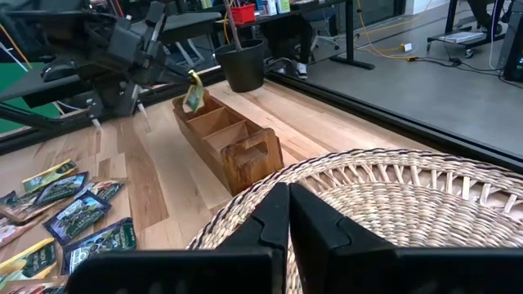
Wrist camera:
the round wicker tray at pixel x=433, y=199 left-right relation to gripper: right
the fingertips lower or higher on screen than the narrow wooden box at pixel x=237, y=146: lower
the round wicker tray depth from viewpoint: 25.8 centimetres
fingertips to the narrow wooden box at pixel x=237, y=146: 21.1 centimetres
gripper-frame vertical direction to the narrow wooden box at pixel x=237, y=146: down
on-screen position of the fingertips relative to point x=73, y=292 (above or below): above
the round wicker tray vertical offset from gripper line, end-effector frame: down by 8.3 centimetres
